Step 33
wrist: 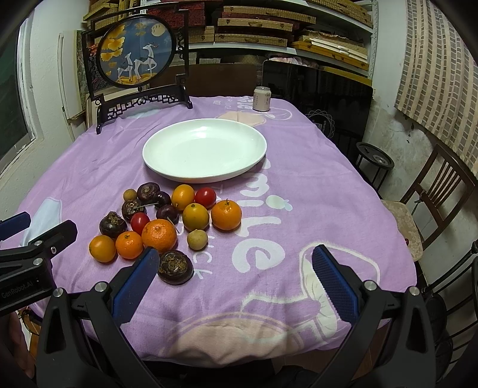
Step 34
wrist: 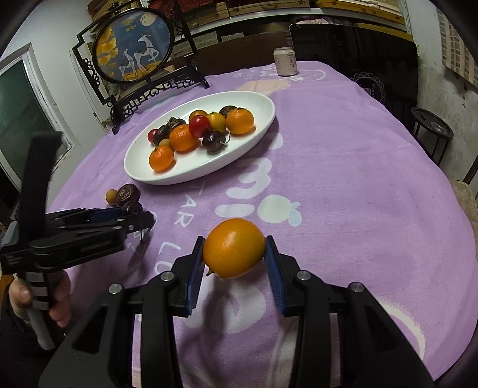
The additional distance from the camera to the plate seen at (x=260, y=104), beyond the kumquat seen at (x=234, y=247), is 0.179 m.
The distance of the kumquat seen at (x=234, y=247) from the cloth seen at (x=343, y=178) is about 0.134 m.
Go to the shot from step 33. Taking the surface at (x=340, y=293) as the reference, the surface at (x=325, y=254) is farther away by 0.025 m.
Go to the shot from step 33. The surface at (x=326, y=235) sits 0.236 m from the camera.
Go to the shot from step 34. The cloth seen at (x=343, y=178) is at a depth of 0.163 m.
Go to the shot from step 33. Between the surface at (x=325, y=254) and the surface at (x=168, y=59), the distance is 0.763 m.
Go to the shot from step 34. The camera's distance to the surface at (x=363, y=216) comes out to 0.131 m.
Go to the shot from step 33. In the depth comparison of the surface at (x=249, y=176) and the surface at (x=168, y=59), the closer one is the surface at (x=249, y=176).
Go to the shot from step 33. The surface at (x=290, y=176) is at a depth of 0.334 m.
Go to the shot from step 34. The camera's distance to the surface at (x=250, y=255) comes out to 0.101 m.
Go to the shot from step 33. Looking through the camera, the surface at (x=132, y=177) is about 0.316 m away.
